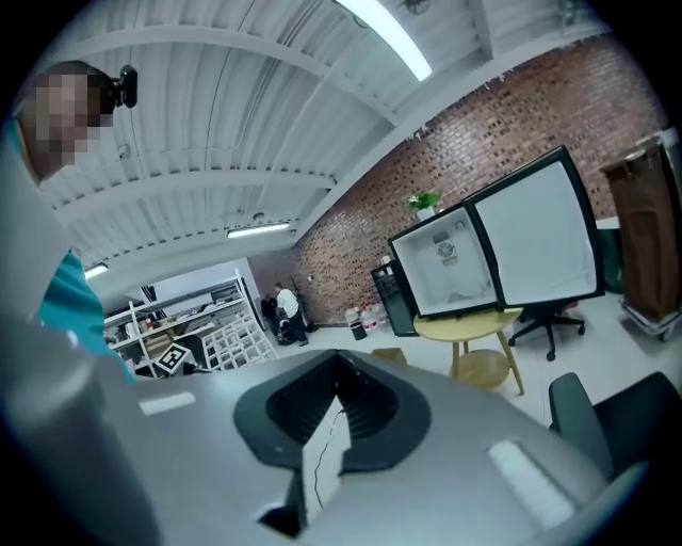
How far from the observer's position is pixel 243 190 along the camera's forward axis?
6.856 feet

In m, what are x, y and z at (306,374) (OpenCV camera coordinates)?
(-0.017, 0.055, 0.073)

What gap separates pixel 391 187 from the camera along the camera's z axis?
2243mm

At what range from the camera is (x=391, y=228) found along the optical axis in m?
2.376

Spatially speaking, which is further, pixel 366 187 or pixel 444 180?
pixel 366 187

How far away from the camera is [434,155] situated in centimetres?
171.3

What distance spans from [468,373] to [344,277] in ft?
8.608

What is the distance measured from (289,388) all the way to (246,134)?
2.211 meters

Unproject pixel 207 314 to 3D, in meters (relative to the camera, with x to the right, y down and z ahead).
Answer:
(-2.283, 0.786, 2.249)

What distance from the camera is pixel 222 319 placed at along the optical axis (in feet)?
7.850

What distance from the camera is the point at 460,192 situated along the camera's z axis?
5.302 feet

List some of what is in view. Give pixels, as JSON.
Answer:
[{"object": "white fridge", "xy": [448, 261]}]

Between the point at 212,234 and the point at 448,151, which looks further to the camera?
the point at 212,234

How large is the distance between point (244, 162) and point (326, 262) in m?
2.407

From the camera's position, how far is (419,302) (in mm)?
894

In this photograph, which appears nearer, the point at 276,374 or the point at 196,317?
the point at 276,374

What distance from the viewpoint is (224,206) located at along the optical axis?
219.2cm

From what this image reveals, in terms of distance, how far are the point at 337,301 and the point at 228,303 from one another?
2147 millimetres
